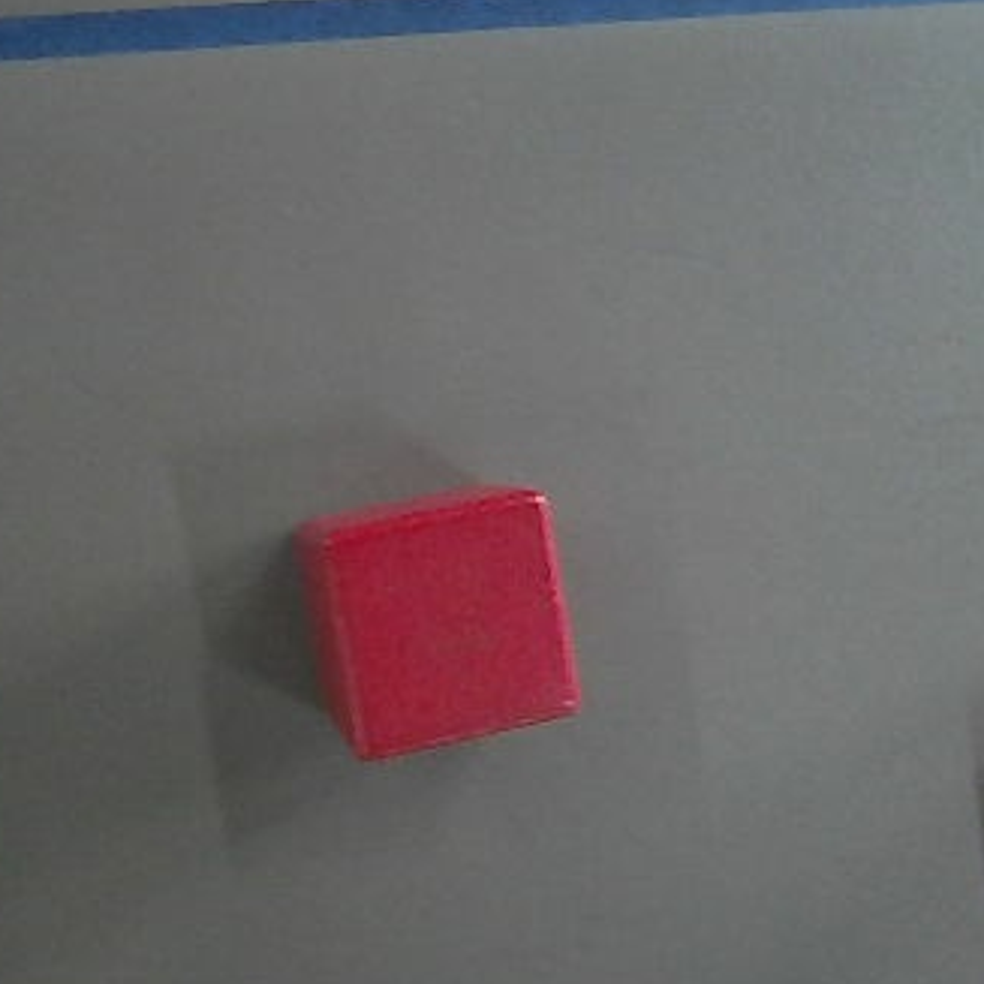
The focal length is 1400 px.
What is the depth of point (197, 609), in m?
0.34
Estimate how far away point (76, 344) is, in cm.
32.8
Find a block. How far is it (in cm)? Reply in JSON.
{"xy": [437, 612], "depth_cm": 29.8}
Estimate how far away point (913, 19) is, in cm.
36.6
